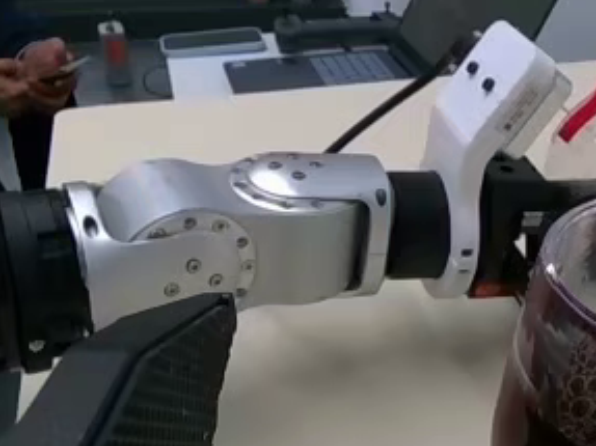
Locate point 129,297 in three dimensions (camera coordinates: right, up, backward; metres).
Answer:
(-0.059, -0.027, -0.307)

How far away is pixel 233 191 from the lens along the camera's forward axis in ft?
1.057

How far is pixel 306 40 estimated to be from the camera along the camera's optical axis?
1288mm

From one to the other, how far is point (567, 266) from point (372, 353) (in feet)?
0.706

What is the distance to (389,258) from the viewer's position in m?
0.343

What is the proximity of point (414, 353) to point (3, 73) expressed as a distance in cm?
82.4

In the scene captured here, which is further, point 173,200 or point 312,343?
point 312,343

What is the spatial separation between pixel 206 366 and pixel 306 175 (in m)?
0.243

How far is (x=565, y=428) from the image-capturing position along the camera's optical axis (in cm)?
15.4

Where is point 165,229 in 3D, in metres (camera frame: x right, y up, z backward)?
(-0.046, -0.002, -0.302)

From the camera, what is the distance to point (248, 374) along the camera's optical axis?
37.6cm

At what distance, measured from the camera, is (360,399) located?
35.8 centimetres

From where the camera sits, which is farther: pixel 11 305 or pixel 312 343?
pixel 312 343

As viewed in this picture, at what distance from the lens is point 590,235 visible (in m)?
0.178

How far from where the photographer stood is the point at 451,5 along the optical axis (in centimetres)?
112.8

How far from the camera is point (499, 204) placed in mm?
335

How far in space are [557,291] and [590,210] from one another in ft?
0.101

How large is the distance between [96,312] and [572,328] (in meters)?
0.198

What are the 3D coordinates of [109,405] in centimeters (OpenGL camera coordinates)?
(-1.6, -1.6, -7.2)
